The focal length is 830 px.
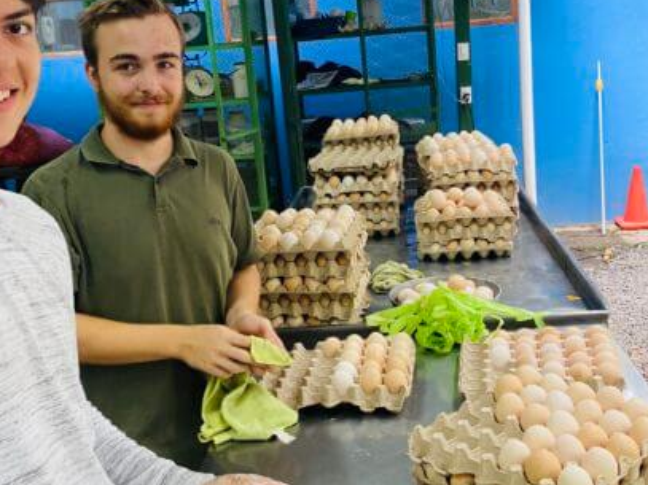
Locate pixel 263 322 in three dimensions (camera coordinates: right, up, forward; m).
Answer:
(-0.19, -0.25, 2.58)

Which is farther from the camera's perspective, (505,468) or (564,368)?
(564,368)

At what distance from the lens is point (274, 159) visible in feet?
34.8

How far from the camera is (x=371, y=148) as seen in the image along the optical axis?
5545mm

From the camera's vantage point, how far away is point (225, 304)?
2777 millimetres

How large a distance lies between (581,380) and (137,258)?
143cm

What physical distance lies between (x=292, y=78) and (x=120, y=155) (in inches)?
283

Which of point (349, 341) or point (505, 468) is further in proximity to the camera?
point (349, 341)

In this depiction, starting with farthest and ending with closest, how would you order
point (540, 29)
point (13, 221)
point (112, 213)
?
point (540, 29) > point (112, 213) > point (13, 221)

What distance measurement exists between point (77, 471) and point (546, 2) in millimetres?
9428

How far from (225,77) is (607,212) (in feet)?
16.6

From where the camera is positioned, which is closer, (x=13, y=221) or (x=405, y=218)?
(x=13, y=221)

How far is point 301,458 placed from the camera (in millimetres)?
2450

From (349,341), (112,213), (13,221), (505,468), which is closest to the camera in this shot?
(13,221)

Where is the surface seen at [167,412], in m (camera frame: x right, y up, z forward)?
(-0.48, -0.53, 2.59)

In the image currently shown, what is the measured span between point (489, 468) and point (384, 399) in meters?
0.80

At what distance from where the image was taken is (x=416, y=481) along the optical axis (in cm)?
214

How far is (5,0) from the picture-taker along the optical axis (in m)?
1.29

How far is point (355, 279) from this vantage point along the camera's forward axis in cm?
372

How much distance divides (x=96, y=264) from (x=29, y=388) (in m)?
1.16

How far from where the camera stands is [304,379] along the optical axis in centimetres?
291

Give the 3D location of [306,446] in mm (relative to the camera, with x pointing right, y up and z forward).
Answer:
(-53, -620, 2526)

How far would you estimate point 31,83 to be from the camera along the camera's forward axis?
1.36 metres
